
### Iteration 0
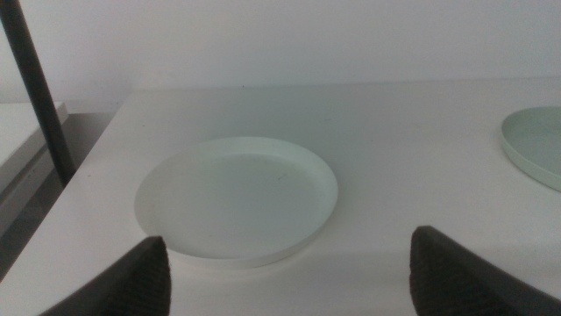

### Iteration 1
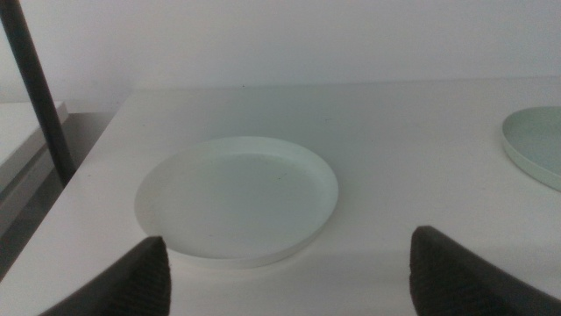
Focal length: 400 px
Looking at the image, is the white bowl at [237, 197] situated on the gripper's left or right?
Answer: left
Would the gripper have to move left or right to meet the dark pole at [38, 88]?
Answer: left
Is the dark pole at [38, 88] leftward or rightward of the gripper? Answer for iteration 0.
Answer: left
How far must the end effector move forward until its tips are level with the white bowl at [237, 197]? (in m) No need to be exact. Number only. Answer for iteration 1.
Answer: 0.24
